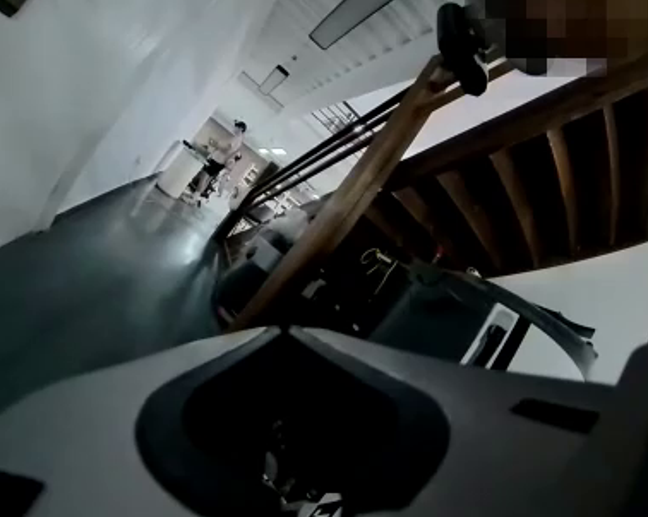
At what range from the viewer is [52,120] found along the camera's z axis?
464mm

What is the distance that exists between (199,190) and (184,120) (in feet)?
4.99

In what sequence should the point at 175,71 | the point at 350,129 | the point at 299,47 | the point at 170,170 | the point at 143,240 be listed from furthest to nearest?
the point at 170,170 → the point at 299,47 → the point at 350,129 → the point at 143,240 → the point at 175,71

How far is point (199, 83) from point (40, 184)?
1.82 metres

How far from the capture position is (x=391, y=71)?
1932 millimetres

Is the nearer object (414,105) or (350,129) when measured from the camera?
(414,105)

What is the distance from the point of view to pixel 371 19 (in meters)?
1.59

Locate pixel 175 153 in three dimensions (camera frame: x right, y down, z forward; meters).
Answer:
(-2.199, -1.524, 3.223)

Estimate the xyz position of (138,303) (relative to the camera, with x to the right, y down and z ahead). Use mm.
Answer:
(-946, 279, 1155)

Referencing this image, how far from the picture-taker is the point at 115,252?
1299mm

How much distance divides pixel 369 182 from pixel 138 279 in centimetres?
145.3

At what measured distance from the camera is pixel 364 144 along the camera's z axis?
1720 mm

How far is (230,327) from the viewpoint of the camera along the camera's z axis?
1486 millimetres

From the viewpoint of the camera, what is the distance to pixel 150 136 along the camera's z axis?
1642mm

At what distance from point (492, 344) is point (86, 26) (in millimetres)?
1399

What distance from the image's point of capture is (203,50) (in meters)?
1.26

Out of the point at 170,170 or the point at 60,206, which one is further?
the point at 170,170
